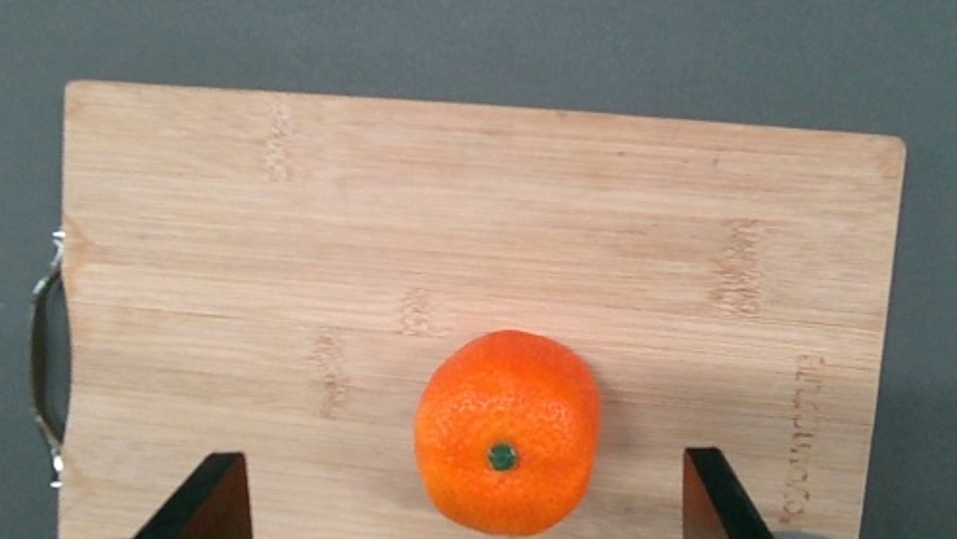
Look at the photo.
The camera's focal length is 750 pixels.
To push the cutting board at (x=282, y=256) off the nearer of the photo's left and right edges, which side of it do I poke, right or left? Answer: right
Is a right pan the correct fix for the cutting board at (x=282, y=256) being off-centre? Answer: no
